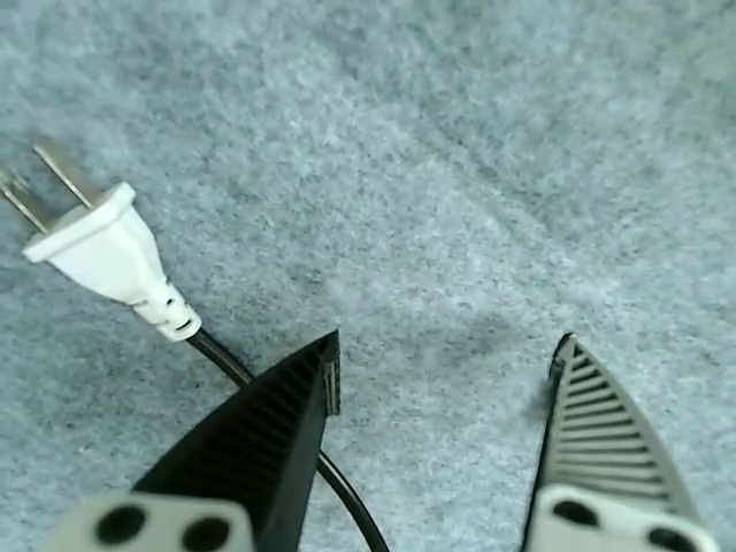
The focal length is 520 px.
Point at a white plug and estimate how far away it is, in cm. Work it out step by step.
Location: (100, 244)
Opposite edges: (81, 284), (134, 190)
Apparent size = √((134 - 81)² + (284 - 190)²) = 108 px
Real size ≈ 2.4 cm
Distance = focal length × real size / apparent size = 520 × 2.4 / 108 = 11.6 cm
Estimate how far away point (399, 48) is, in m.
0.096
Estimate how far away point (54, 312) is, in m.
0.136
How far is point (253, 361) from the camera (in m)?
0.144
